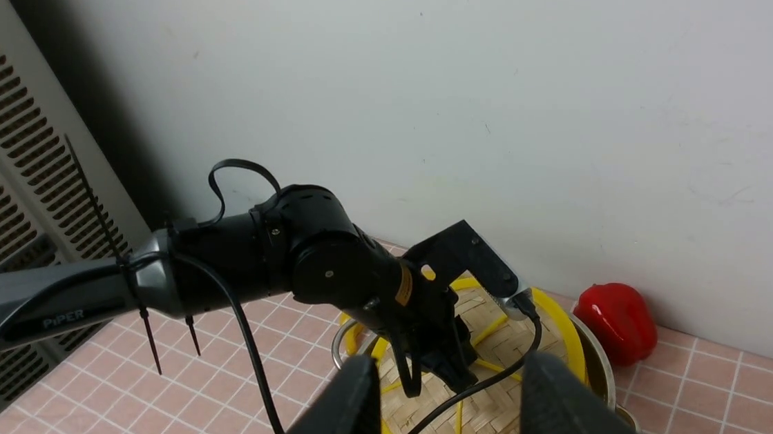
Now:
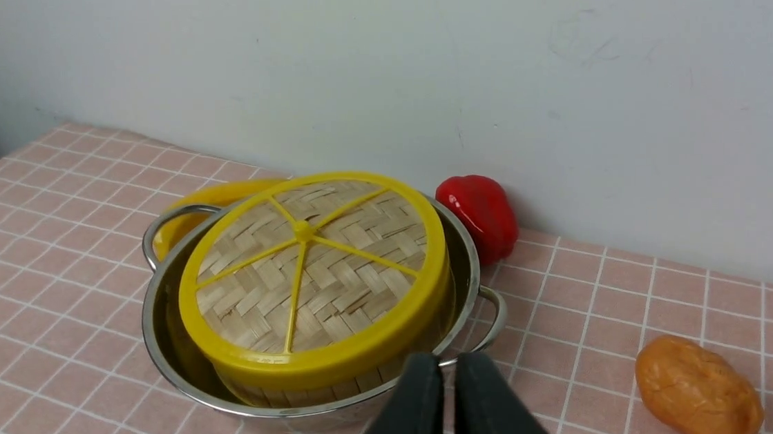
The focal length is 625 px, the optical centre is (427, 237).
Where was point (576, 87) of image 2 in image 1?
[712, 223]
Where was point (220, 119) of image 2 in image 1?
[387, 214]
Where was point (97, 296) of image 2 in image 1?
[300, 375]
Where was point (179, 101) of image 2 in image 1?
[355, 199]
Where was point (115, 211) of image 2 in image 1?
hidden
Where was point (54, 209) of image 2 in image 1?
hidden
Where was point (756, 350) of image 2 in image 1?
out of view
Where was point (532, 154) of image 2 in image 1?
[670, 270]
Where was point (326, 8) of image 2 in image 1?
[484, 145]
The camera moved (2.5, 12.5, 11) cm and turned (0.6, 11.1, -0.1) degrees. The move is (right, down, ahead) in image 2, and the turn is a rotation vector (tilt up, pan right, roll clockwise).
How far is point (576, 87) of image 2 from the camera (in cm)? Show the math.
Match in image 1: (712, 223)
Lens distortion: small
Corrected for the turn = (712, 223) rotated by (-0.6, -11.1, 0.1) degrees = (576, 231)
Parallax in y = 231 - 87 = 144 px
Pixels from centre = 231 - 237 = -6 px
Depth = (focal length · move down - pixels from centre · move ahead) / parallax = (625 · 12.5 - (-6) · 11) / 144 = (7812.5 - (-66)) / 144 = 7878.5 / 144 = 54.7 cm
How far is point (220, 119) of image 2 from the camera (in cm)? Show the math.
Match in image 1: (387, 214)
Lens distortion: small
Corrected for the turn = (387, 214) rotated by (-0.6, -11.1, 0.1) degrees = (262, 220)
Parallax in y = 220 - 119 = 101 px
Pixels from centre = 220 - 237 = -17 px
Depth = (focal length · move down - pixels from centre · move ahead) / parallax = (625 · 12.5 - (-17) · 11) / 101 = (7812.5 - (-187)) / 101 = 7999.5 / 101 = 79.2 cm
